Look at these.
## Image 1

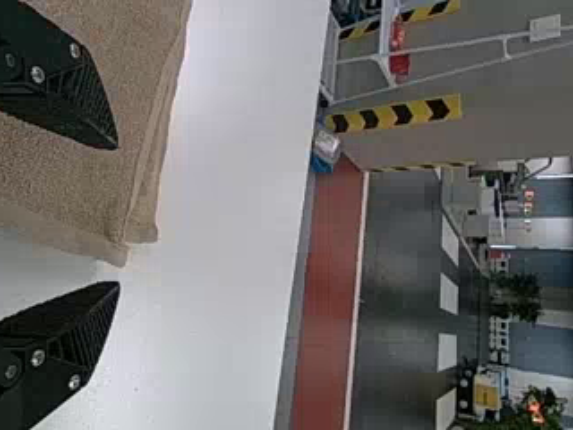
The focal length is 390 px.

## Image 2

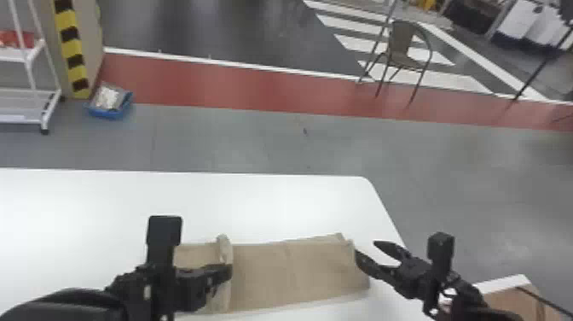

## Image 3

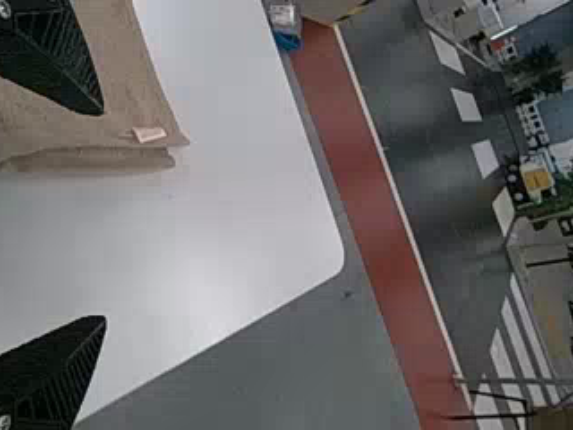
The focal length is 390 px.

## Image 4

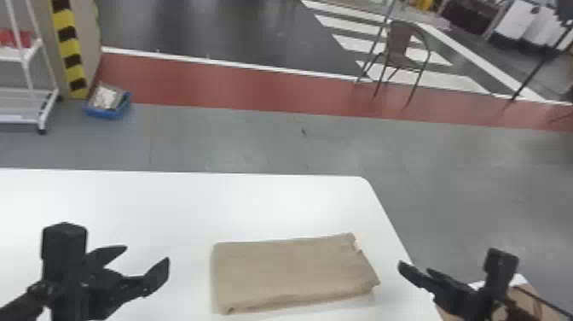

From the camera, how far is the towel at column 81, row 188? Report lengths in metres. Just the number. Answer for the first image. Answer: 0.24
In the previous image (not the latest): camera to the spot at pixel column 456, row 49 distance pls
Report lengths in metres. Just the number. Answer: 8.02
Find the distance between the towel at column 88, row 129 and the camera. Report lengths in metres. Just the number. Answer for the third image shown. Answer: 0.27
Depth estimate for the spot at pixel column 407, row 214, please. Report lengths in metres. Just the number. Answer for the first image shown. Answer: 4.56
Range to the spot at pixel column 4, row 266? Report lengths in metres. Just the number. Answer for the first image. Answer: 0.21
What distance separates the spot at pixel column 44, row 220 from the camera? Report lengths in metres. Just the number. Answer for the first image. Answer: 0.21
